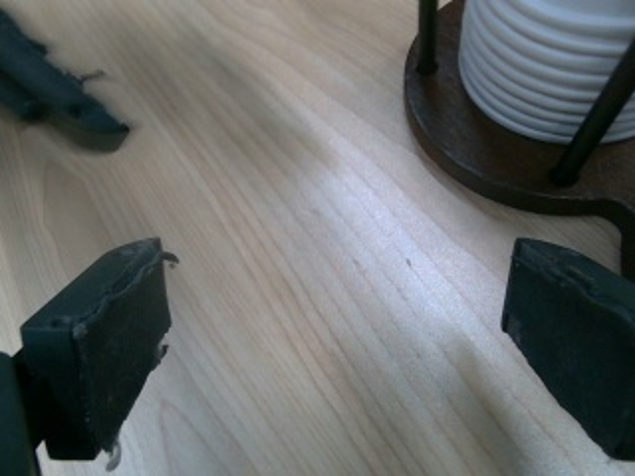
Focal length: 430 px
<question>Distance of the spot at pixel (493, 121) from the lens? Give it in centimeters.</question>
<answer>15 cm.</answer>
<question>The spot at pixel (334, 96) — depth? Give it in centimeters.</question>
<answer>Its depth is about 19 cm.</answer>
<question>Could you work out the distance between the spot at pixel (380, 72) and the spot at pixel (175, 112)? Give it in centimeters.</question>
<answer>I get 9 cm.</answer>
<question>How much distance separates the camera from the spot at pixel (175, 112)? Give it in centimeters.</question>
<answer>Its depth is about 20 cm.</answer>
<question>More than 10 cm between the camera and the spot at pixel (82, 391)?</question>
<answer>no</answer>
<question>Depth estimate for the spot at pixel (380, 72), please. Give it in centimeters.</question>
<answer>19 cm, roughly.</answer>
